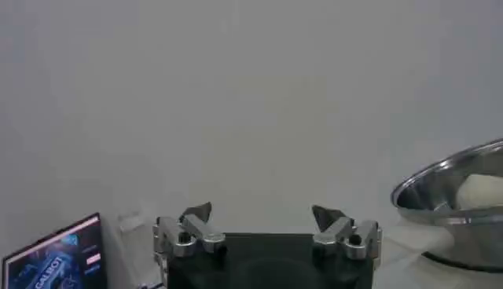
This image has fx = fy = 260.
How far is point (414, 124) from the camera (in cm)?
65.6
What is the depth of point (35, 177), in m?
0.770
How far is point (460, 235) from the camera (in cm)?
30.3
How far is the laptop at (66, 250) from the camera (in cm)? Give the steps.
Physical span ≈ 25.4 cm
Opposite edges: (18, 250), (103, 250)
Span in pixels = 103 - 18 = 85 px
Depth = focal length * physical span / span in pixels = 260 * 25.4 / 85 = 77.7 cm
